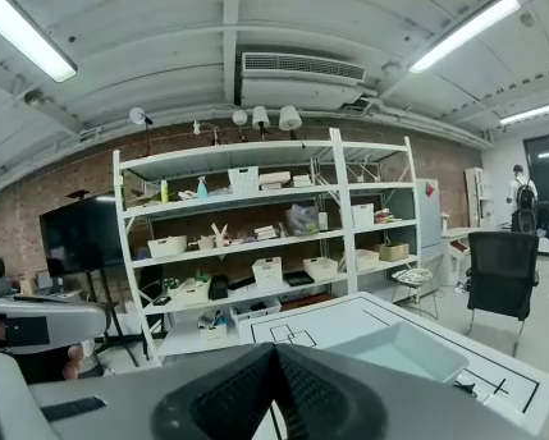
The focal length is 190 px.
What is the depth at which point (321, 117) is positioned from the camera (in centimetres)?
259.0

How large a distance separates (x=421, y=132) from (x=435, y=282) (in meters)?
2.661

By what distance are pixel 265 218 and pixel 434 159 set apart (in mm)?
3380

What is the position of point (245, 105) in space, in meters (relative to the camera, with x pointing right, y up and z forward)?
(-0.354, 1.417, 2.253)

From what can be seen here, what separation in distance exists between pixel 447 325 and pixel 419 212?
1310mm

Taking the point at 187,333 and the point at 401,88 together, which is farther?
the point at 401,88

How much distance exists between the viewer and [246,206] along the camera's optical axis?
2.288 m

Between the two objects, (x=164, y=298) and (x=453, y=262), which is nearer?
(x=164, y=298)

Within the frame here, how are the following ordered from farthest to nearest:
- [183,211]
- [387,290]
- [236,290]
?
1. [387,290]
2. [183,211]
3. [236,290]

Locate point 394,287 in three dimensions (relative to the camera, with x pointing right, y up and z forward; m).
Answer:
(1.654, -0.870, 2.277)

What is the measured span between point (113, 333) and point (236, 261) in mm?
1899

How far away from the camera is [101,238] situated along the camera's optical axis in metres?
1.619

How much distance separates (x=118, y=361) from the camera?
1412 millimetres

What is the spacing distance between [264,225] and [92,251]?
1976 mm

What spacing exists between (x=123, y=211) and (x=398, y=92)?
3809 mm

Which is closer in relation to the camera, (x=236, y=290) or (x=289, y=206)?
(x=236, y=290)

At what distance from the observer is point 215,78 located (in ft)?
6.794

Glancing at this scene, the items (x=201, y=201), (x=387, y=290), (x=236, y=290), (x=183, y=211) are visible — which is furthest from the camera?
(x=387, y=290)

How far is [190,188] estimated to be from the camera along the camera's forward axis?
2.182 meters

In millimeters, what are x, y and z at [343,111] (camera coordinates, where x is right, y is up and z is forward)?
(946, 1525, 2507)

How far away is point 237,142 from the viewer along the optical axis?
2.361 metres

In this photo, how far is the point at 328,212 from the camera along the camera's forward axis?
8.138 ft

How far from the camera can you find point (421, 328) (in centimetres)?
46.2
